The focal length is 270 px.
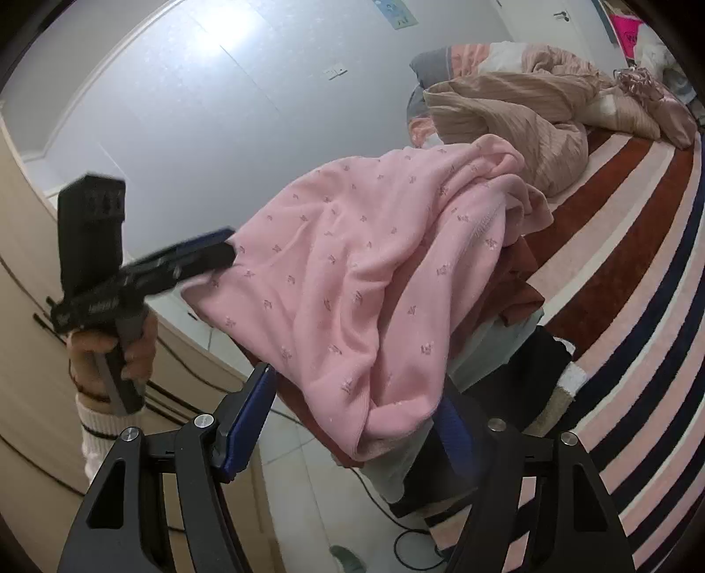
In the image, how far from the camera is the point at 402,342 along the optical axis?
0.379 feet

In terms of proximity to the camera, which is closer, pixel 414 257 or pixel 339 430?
pixel 339 430

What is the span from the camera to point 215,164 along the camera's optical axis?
5.288ft

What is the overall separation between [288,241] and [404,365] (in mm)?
116

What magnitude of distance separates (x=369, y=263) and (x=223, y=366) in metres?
1.388

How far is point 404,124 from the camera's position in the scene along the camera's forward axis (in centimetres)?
181.7

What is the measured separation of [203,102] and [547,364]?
2203 mm

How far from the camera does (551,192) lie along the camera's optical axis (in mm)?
401

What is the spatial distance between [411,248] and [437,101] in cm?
42.3

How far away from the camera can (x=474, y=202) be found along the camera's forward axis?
0.133m

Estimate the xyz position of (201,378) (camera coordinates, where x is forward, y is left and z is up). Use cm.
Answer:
(107.4, 65.9, -35.8)

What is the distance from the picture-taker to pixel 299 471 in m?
0.907

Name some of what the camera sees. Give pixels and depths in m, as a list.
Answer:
- pink garment [353,282]: 0.129 m

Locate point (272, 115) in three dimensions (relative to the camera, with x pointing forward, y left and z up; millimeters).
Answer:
(1547, 515, 1300)

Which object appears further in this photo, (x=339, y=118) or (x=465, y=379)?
(x=339, y=118)

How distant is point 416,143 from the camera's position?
0.743 metres

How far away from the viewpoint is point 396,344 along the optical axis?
0.385 ft
